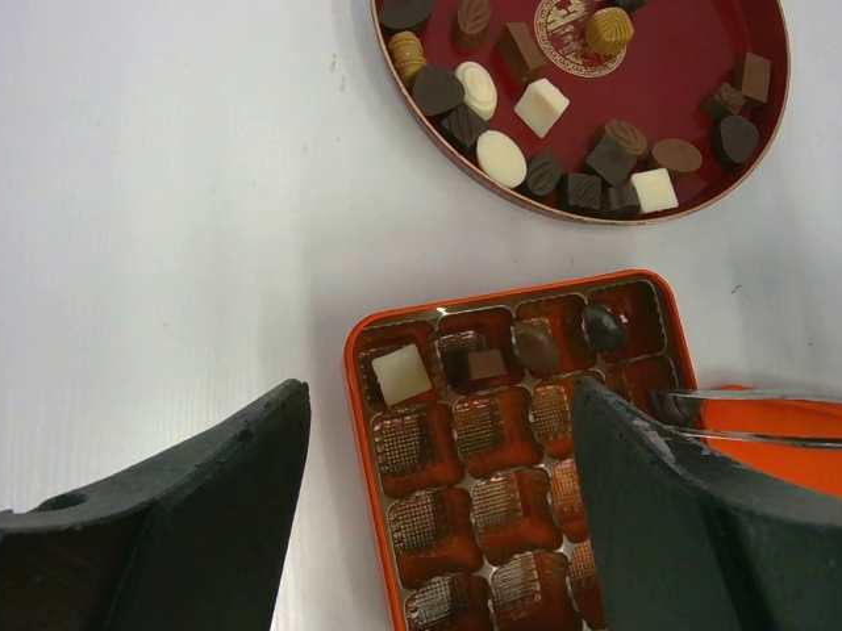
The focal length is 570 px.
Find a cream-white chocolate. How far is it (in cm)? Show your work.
Position in the image: (480, 95)
Edge pixels: (468, 62), (489, 120)
Size in the image = √((489 − 468)² + (120 − 62)²) = 62 px
Physical size ≈ 3.9 cm
Distance = focal length × physical size ÷ size in the image = 570 × 3.9 ÷ 62 = 35.9 cm
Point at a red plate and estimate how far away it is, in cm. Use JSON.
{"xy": [647, 91], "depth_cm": 40.3}
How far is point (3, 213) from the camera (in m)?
0.305
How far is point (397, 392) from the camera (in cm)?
30.8
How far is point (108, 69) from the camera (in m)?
0.331
